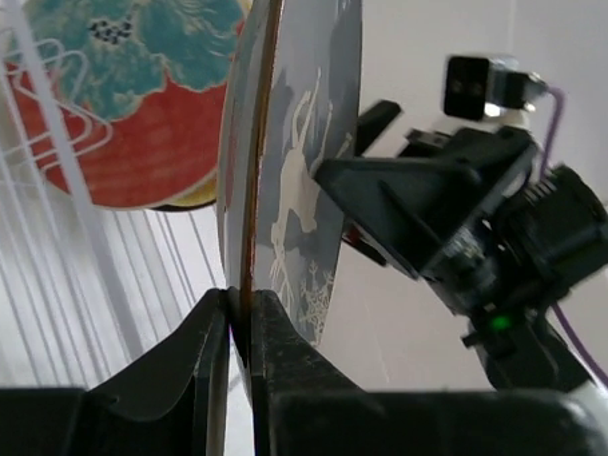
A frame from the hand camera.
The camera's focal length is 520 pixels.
Input: How far off is the surface at (x=159, y=30) from the surface at (x=314, y=60)? (in cm)
Output: 28.7 cm
Input: Depth reading at the surface at (x=159, y=30)? (in cm)
Output: 41.4 cm
Input: What depth does the camera see the surface at (x=409, y=332) at? (in cm)
Output: 97.0 cm
Input: how far away is the surface at (x=377, y=35) from the camera in this shot
(in cm)
Output: 78.8 cm
Input: Is the surface at (x=314, y=60) nearer to the point the photo was taken from than the surface at (x=74, y=322)?
Output: Yes
